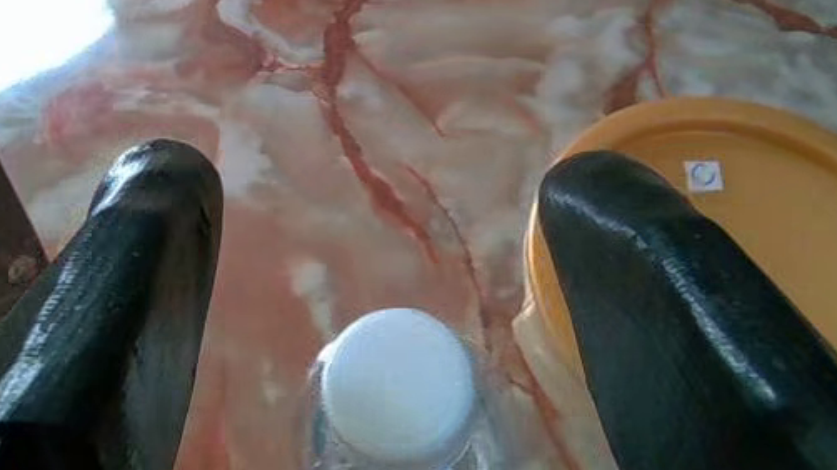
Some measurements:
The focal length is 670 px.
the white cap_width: 1.0 inches.
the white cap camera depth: 4.5 inches.
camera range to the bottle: 4.3 inches.
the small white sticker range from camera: 8.9 inches.
